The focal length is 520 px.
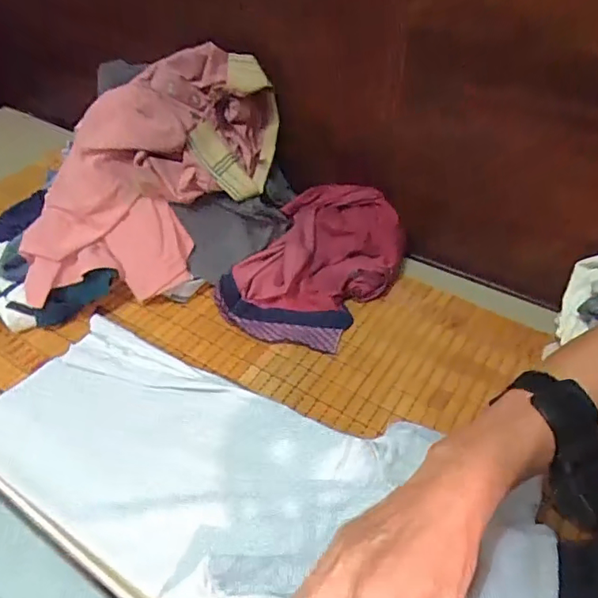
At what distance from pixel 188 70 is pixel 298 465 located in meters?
0.599

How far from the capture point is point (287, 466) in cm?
54.1

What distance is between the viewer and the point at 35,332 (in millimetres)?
686

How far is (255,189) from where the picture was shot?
74.6 centimetres

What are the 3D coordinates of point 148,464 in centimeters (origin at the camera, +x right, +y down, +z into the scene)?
(-16.0, 17.6, 54.9)

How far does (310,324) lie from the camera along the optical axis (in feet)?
2.335

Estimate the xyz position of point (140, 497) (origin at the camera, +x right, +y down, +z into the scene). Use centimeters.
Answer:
(-15.9, 19.9, 52.1)

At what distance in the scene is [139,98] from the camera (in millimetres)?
692

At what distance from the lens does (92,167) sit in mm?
685

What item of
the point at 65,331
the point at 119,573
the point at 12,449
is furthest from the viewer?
the point at 65,331

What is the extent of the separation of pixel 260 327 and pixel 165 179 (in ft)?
0.776

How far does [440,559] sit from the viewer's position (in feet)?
1.007

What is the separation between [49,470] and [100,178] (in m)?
0.369

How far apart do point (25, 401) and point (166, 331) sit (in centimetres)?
18.5

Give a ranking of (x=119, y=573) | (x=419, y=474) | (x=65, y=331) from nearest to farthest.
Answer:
(x=419, y=474), (x=119, y=573), (x=65, y=331)

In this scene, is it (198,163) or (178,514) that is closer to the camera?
(178,514)

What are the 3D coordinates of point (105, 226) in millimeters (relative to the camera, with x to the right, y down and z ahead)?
(-260, -97, 697)

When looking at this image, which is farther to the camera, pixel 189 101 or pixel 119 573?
pixel 189 101

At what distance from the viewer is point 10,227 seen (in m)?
0.807

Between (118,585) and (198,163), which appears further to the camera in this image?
(198,163)

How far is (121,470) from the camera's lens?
541mm

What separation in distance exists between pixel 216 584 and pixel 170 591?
53 millimetres

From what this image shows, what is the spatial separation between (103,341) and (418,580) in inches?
19.31
